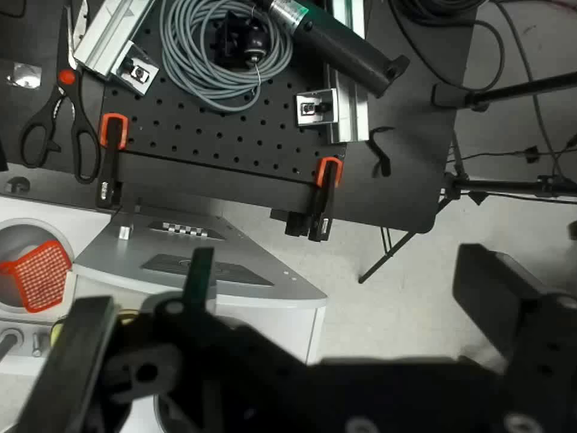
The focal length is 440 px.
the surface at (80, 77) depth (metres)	0.48
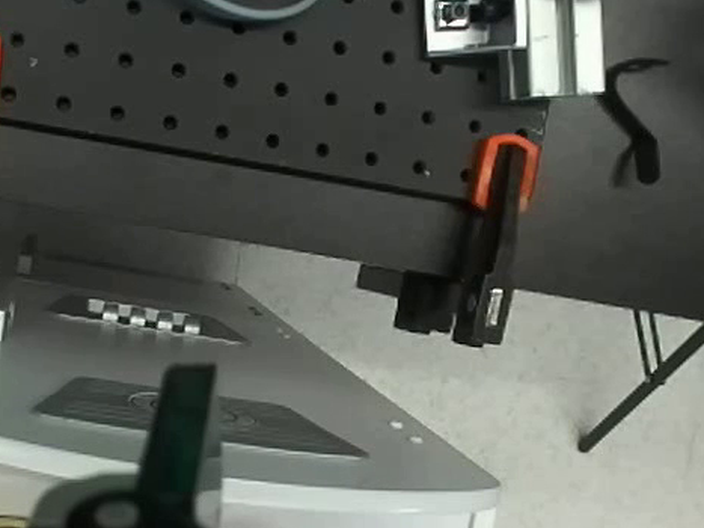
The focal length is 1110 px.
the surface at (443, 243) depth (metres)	0.57
